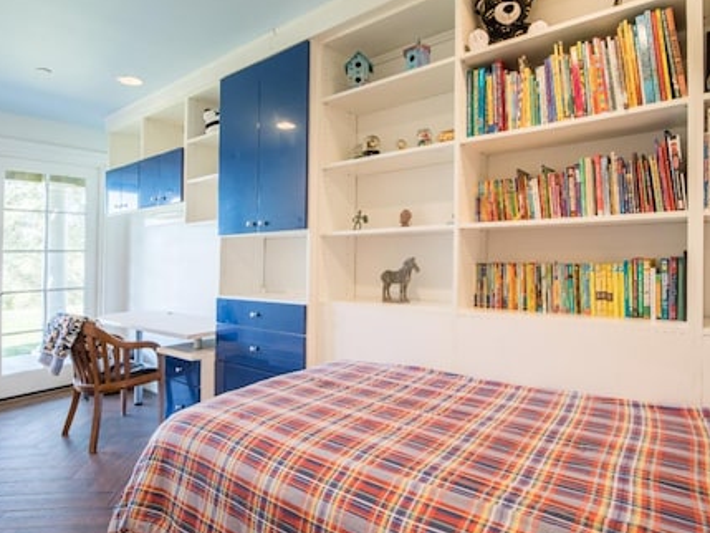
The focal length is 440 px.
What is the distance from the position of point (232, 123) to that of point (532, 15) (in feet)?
5.85

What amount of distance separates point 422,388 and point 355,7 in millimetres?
1820

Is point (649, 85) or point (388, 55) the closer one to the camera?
point (649, 85)

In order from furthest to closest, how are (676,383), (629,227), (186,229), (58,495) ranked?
1. (186,229)
2. (58,495)
3. (629,227)
4. (676,383)

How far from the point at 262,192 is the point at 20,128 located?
293cm

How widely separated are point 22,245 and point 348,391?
12.9ft

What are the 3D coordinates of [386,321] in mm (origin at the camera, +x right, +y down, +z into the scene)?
(156, 269, 2138)

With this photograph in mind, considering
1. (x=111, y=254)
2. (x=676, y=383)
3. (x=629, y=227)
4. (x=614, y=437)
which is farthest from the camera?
(x=111, y=254)

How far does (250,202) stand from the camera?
2655mm

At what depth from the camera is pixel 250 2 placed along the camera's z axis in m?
2.22

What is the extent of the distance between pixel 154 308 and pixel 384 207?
2752 mm

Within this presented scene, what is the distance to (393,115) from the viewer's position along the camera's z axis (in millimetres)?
2462

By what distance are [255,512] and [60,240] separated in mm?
4235

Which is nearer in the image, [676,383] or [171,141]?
[676,383]

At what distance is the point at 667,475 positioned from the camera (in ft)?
2.95

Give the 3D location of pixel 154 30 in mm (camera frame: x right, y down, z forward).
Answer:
(-1130, -1336, 2473)

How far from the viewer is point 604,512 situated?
768 mm

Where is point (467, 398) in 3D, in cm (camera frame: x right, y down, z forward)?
(38, 44, 146)

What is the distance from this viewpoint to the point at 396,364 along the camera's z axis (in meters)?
1.97

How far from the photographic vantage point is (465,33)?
1.90m

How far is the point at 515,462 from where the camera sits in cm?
97

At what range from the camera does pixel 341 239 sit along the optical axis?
2.52m

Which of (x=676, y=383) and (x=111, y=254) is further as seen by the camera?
(x=111, y=254)
